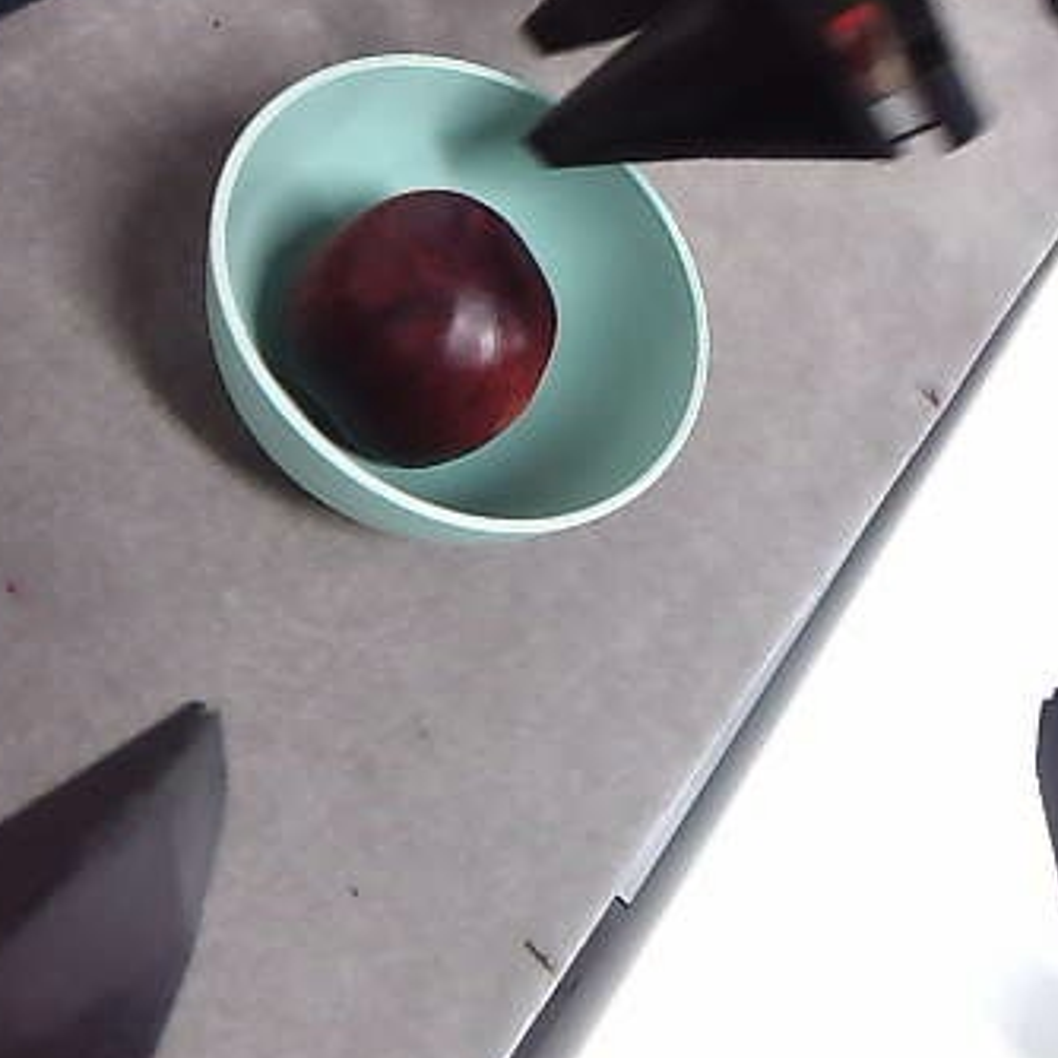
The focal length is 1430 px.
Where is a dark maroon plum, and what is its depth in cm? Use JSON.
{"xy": [426, 308], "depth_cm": 31.6}
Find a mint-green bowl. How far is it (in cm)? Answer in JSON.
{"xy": [375, 128], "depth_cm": 35.9}
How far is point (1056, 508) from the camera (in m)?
0.473
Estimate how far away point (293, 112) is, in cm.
33.1
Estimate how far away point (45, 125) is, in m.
0.348
